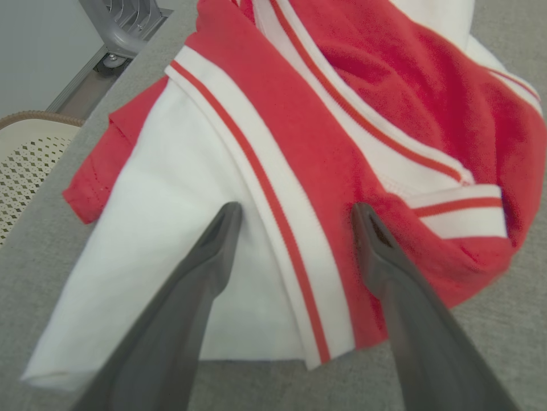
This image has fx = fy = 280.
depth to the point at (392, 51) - 11.8 centimeters
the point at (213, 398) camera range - 9.7 centimeters
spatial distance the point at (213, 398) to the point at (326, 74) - 13.4 centimeters
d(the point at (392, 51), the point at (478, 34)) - 10.1 centimeters
